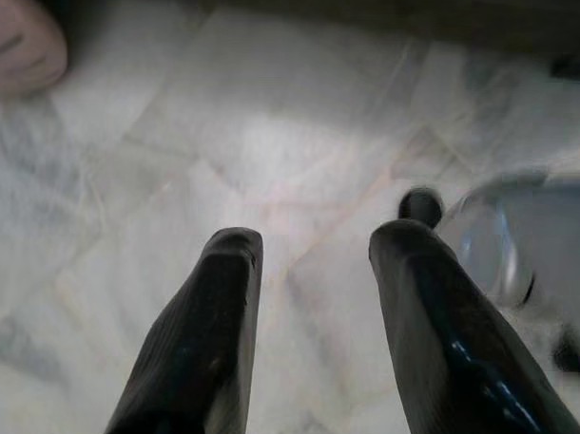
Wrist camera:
straight-line distance the surface at (463, 162) to the surface at (324, 369) - 15.7 in.
depth reading for the surface at (463, 162) - 23.7 in.
depth of the surface at (324, 369) - 24.8 in.
the surface at (428, 142) camera distance - 24.0 in.
the surface at (93, 275) observed depth - 27.4 in.
